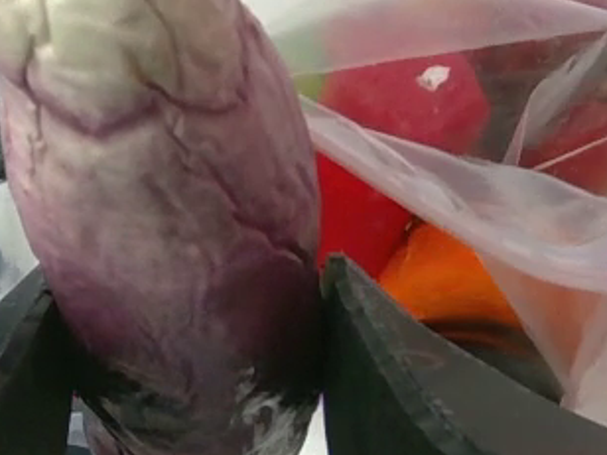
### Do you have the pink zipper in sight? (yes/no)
no

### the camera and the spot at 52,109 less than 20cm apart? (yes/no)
yes

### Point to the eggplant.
160,166

